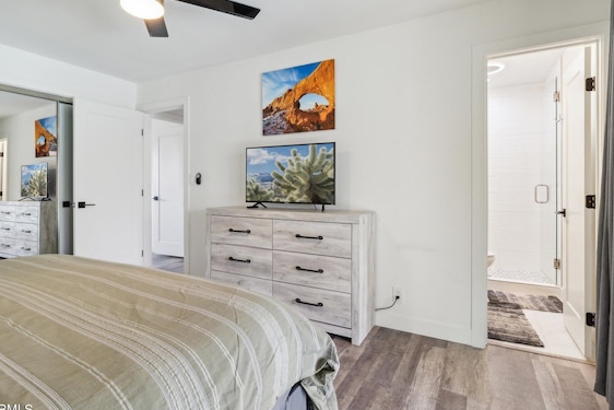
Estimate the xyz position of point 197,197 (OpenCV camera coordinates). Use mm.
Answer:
(-1248, -90, 3542)

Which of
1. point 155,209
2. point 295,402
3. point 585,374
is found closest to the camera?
point 295,402

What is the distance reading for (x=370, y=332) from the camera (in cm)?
250

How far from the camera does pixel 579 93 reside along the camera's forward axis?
7.43 ft

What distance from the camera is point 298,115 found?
2.89 meters

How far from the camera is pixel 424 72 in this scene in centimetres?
240

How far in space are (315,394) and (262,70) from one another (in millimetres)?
2832

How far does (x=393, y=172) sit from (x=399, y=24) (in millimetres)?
1174

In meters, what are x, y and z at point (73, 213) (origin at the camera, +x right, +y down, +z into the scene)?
(-2.45, 0.09, 3.27)

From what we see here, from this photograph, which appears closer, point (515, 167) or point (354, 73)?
point (354, 73)

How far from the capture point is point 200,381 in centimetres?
77

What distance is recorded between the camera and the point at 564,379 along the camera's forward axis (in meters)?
1.90

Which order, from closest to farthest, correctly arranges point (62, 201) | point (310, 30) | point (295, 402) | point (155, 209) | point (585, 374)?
point (295, 402) → point (585, 374) → point (310, 30) → point (62, 201) → point (155, 209)

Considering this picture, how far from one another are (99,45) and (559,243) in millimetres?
4998

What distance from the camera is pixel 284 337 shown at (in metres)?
1.05

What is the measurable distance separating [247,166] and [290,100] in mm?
748

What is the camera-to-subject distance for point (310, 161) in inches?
105

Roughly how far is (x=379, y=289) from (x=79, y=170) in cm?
327

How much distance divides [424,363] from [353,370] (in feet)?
1.59

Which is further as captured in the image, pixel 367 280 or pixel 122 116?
pixel 122 116

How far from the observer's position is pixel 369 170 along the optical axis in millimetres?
2620

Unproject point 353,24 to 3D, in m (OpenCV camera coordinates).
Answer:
(0.37, -1.45, 2.49)

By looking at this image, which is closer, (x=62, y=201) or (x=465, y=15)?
(x=465, y=15)
